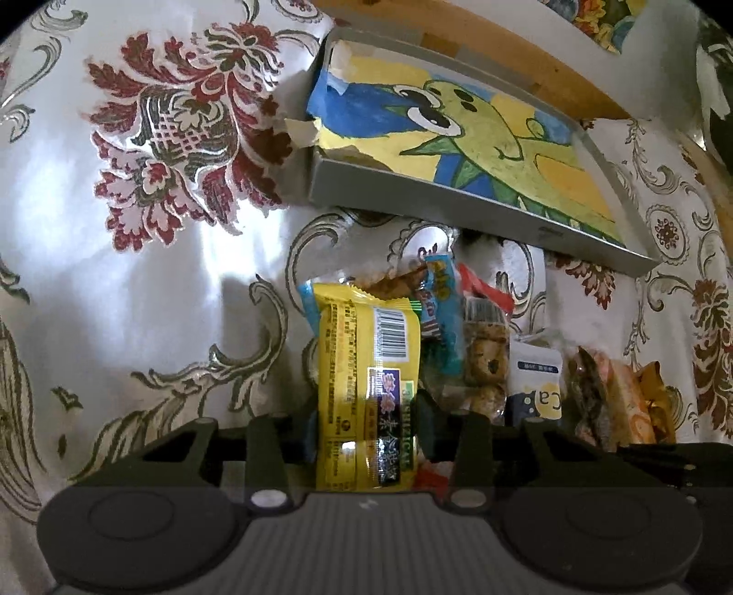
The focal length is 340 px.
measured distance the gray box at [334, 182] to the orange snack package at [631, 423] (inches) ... 10.5
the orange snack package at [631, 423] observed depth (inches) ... 7.4
